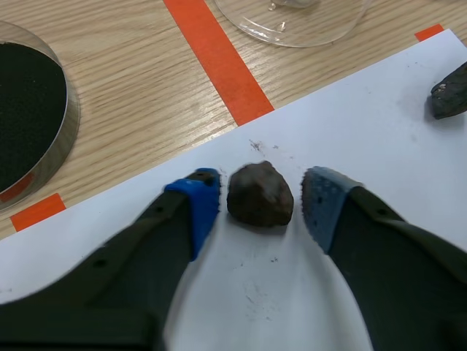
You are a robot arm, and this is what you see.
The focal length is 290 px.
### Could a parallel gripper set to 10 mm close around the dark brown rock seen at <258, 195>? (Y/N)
N

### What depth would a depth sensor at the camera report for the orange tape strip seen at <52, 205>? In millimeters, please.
115

